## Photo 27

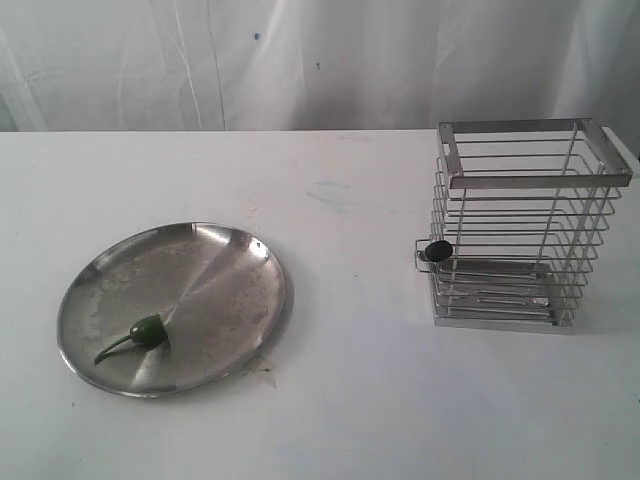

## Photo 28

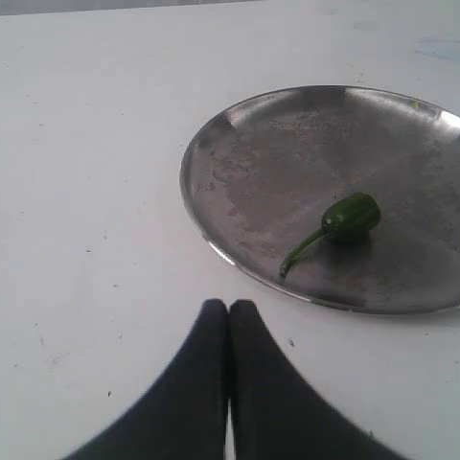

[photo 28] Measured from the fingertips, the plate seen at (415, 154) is 318 millimetres away.
